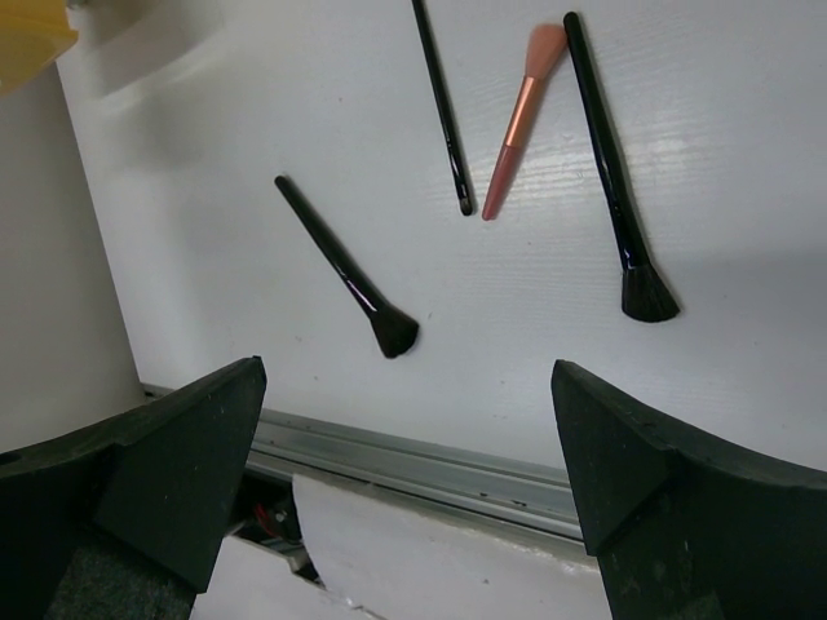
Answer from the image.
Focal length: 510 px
Figure out whether the black brush near column 394, row 328 lies left or right of the hand. Reply in plain English.
Answer:
For the black brush near column 394, row 328, it's left.
Moving forward 8 centimetres along where it's aimed, does the hand stay short of the black brush near column 394, row 328? (Y/N)
Answer:
Y
